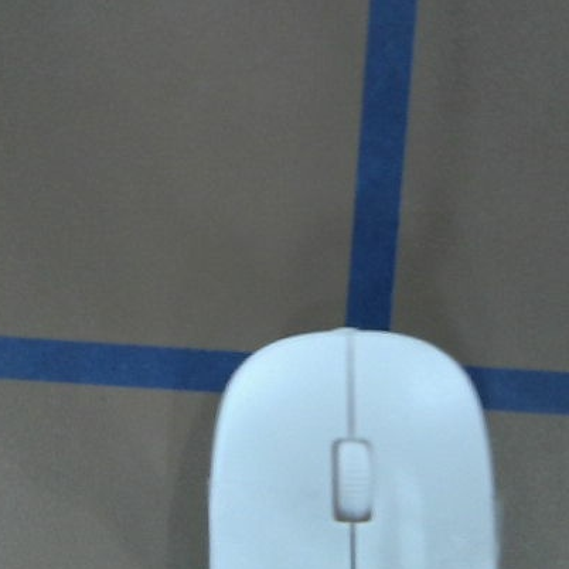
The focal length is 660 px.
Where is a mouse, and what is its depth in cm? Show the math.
Position in the image: (351, 473)
Endpoints: (213, 457), (490, 457)
Apparent span = 490 - 213 = 277 px
Physical span ≈ 5.6 cm
Depth = focal length × physical span / apparent span = 660 × 5.6 / 277 = 13.3 cm
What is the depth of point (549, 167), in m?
0.145
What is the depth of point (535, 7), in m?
0.140
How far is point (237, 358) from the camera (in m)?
0.153
